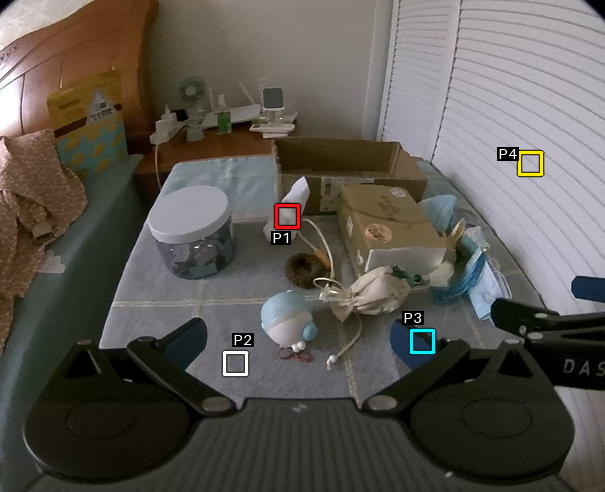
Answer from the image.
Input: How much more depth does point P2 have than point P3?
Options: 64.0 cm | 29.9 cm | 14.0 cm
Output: 14.0 cm
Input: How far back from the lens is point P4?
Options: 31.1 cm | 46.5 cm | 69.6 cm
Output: 31.1 cm
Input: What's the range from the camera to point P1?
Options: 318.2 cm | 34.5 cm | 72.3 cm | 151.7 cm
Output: 34.5 cm
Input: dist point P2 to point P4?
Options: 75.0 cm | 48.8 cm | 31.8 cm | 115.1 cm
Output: 48.8 cm
